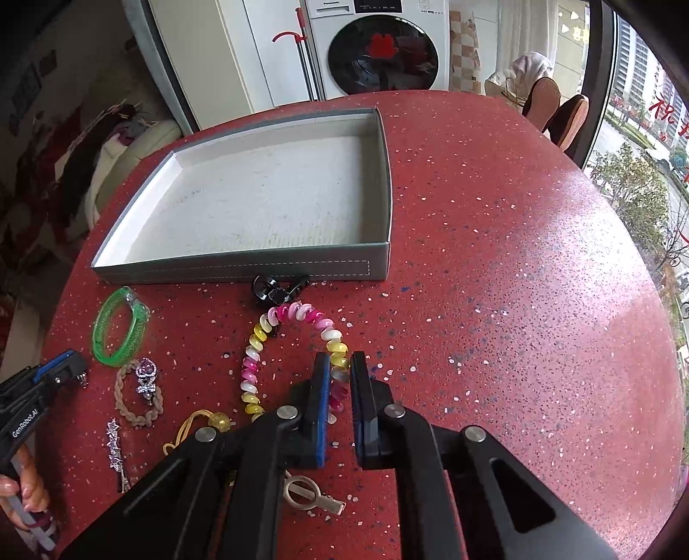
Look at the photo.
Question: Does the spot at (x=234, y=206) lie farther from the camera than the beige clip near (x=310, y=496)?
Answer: Yes.

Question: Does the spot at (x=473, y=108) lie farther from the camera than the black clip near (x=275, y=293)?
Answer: Yes.

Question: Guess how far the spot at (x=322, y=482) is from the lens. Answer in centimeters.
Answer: 11.3 centimeters.

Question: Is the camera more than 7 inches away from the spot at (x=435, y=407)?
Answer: No.

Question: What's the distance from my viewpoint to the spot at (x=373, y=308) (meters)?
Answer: 0.160 meters.

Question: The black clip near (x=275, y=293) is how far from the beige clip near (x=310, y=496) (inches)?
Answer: 4.6 inches.

